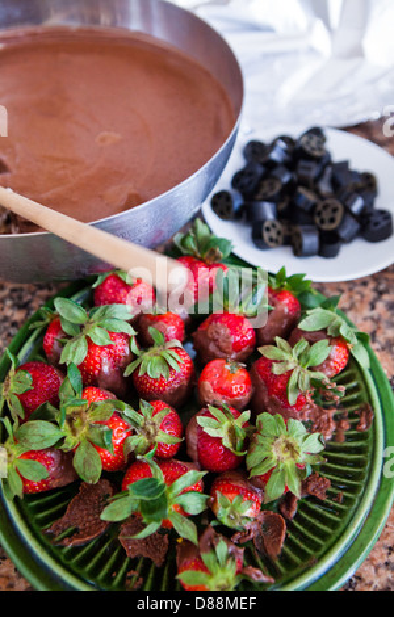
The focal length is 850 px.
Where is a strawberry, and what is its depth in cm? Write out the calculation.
Pixel: (160, 496)
Opposite edges: (114, 498), (206, 496)
Size in the image = √((206 − 114)² + (498 − 496)²) = 92 px
Real size ≈ 4.3 cm
Distance = focal length × real size ÷ size in the image = 850 × 4.3 ÷ 92 = 39.7 cm
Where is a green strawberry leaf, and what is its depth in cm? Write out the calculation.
Pixel: (87, 462)
Opposite edges: (83, 440), (93, 483)
Size in the image = √((93 − 83)² + (483 − 440)²) = 44 px
Real size ≈ 2.1 cm
Distance = focal length × real size ÷ size in the image = 850 × 2.1 ÷ 44 = 40.6 cm
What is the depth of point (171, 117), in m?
0.571
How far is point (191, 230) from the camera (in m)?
0.512
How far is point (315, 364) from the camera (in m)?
0.443
